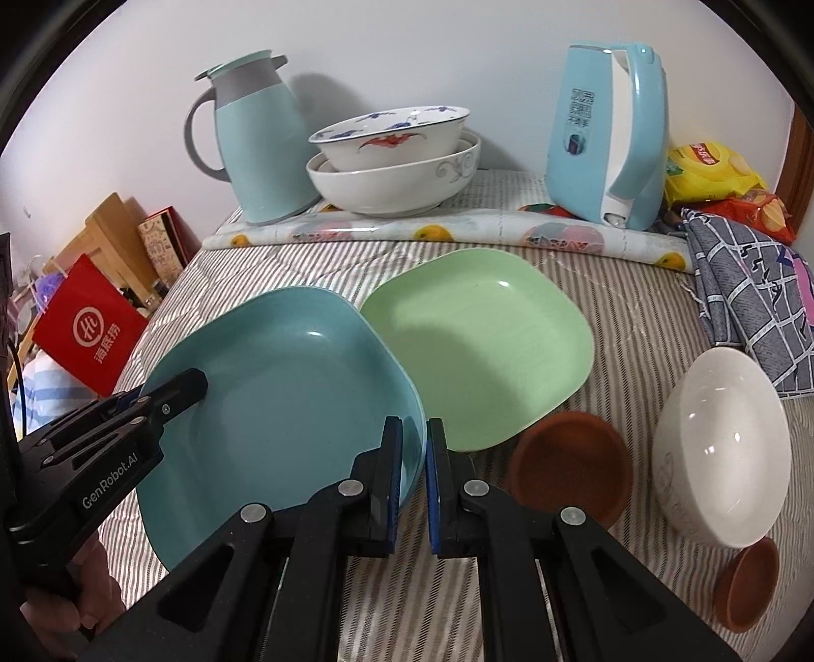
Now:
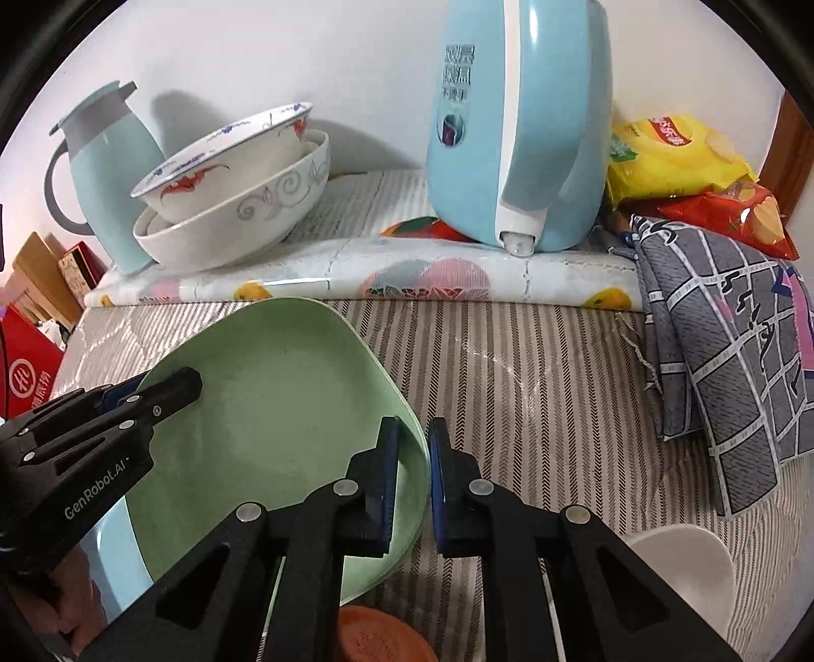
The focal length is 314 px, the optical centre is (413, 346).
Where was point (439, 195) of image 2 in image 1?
[560, 187]
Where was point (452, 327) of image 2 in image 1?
[581, 268]
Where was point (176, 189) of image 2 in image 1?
[380, 143]
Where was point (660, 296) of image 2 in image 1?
[703, 255]
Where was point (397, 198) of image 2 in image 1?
[519, 189]
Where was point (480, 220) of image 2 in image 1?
[590, 205]
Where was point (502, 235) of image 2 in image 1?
[606, 215]
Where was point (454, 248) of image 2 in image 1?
[576, 220]
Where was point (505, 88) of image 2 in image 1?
[613, 123]
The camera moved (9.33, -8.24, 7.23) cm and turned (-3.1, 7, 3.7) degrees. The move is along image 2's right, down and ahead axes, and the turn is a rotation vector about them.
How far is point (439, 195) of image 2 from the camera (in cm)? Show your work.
Same point in image 1: (560, 187)
Lens distortion: too large to triangulate
Estimated depth ~ 21.9 cm
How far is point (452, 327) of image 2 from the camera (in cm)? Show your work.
Same point in image 1: (581, 268)
Lens distortion: too large to triangulate
Estimated depth ~ 19.2 cm
